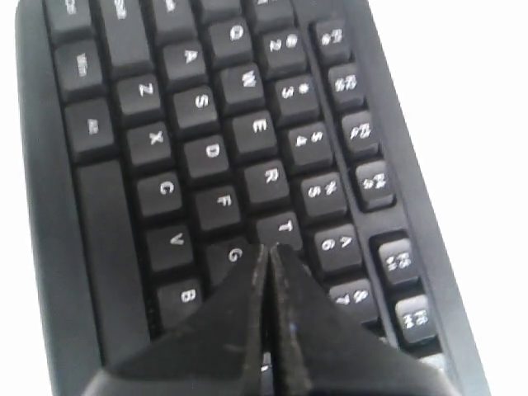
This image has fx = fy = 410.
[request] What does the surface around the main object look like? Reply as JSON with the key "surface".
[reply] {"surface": "plain white"}
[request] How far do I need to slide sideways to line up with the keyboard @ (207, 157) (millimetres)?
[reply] 21 mm to the left
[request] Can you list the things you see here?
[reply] black keyboard, dark gripper
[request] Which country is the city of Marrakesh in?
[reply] Marrakesh is in Morocco.
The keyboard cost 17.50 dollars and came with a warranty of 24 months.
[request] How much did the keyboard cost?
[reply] 17.50 dollars
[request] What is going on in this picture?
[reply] A dark gripper reaches over a black keyboard with white lettering, which lies at an angle on a plain white background.
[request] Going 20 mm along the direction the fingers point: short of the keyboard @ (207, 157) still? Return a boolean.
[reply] true
